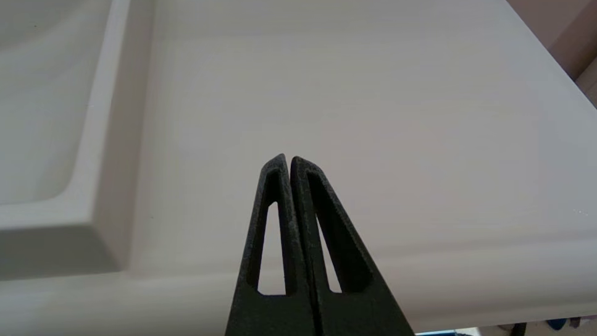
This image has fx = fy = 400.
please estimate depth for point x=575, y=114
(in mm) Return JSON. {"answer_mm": 341}
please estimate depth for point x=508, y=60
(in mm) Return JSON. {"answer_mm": 378}
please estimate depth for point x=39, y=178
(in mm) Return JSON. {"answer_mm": 290}
